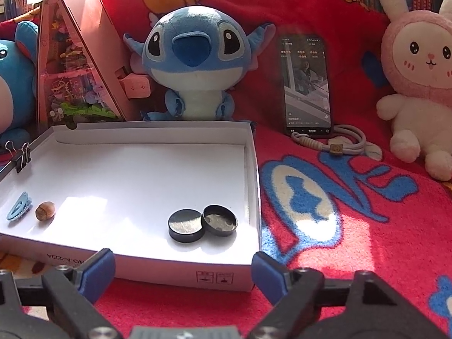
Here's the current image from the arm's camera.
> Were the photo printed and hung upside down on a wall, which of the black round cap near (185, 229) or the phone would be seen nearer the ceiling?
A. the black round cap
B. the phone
A
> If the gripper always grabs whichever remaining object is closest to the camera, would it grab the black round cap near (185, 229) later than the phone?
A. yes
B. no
B
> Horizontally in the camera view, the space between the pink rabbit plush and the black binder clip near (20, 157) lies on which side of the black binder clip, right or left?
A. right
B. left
A
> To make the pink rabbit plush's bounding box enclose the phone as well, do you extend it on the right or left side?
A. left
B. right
A
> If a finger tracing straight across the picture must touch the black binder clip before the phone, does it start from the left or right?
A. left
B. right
A
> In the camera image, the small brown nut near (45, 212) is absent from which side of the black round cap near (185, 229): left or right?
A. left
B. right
B
